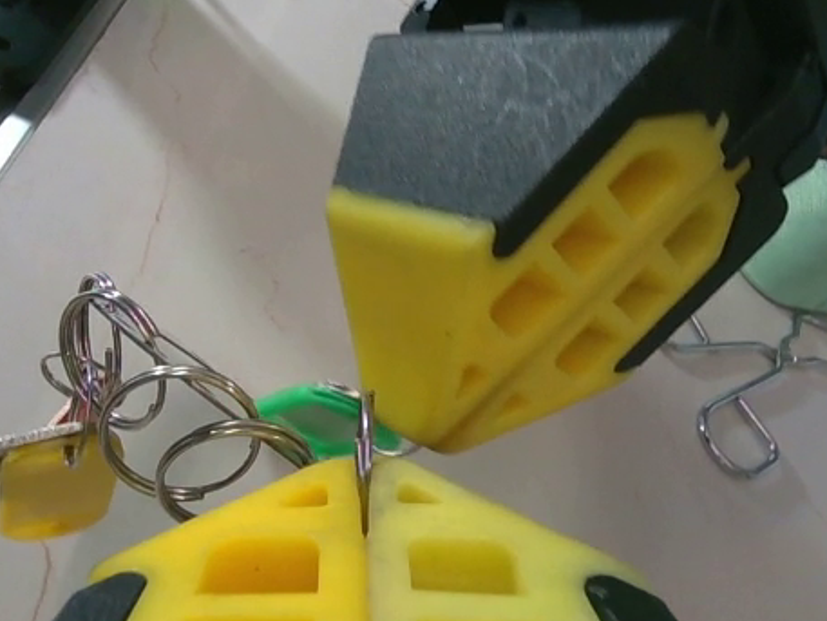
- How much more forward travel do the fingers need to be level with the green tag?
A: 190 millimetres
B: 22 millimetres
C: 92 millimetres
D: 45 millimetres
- C: 92 millimetres
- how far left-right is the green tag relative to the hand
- Left 10 millimetres
